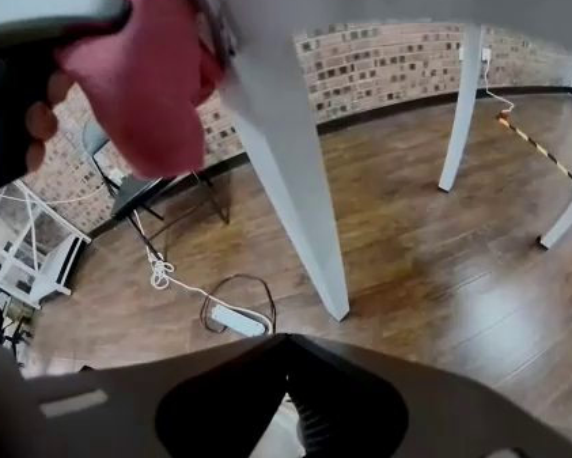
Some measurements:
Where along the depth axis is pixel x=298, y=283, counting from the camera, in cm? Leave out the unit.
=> 76.2
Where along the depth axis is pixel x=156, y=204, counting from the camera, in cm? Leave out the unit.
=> 151.1
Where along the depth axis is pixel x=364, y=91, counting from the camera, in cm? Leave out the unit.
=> 111.9
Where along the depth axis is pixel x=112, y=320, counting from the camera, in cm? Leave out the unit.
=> 98.8
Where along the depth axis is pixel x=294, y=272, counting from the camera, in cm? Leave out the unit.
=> 79.7
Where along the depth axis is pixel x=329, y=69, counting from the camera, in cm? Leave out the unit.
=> 100.4
